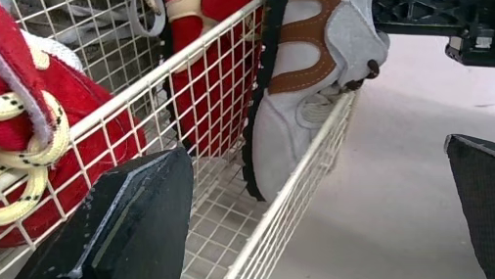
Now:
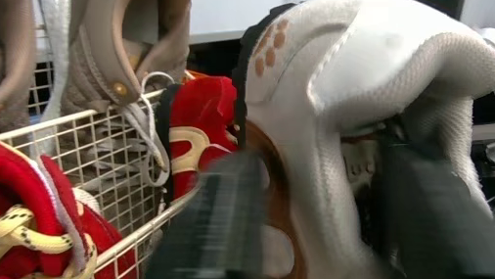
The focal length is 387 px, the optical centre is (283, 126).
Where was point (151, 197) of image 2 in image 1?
[147, 51]
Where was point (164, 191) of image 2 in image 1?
[162, 43]
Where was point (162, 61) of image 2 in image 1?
out of view
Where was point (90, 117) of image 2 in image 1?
out of view
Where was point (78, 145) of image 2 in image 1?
out of view
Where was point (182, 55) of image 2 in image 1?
out of view
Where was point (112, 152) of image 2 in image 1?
out of view
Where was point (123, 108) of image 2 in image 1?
out of view
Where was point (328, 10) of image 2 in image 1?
out of view
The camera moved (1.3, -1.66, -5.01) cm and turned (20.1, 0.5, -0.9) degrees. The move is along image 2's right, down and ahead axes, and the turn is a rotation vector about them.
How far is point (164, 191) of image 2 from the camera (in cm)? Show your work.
In image 1: (162, 43)
Lens distortion: small
With the camera's turn undone = (162, 43) rotated by (-20.1, -0.5, 0.9) degrees = (160, 178)
Disparity in y = 178 − 191 = -13 px
Pixels from centre = 178 − 126 = 52 px
Depth = (focal length × move down − pixels from centre × move ahead) / disparity = (387 × (-1.66) − 52 × (-5.01)) / (-13) = (-642.42 − (-260.52)) / (-13) = -381.9 / (-13) = 29.4 cm
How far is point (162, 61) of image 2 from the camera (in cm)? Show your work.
In image 1: out of view, so can't triangulate
Depth ≈ 29.8 cm
